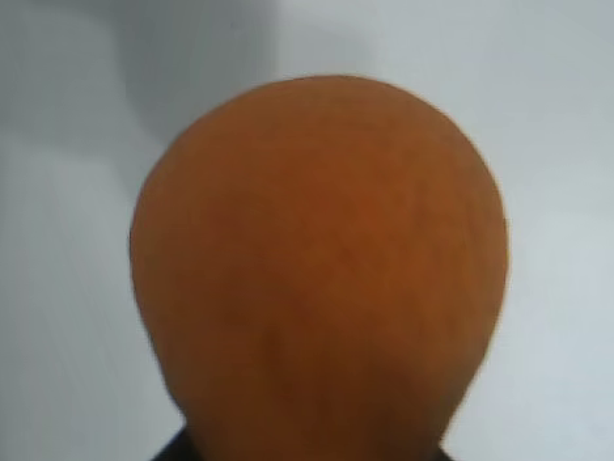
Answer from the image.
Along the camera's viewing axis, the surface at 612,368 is 26.1 cm out.
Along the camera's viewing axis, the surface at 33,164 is 26.1 cm out.
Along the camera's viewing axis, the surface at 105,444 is 28.7 cm out.
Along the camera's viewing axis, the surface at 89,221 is 26.4 cm out.
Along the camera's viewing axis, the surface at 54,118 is 25.6 cm out.
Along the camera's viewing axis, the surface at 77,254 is 26.8 cm out.
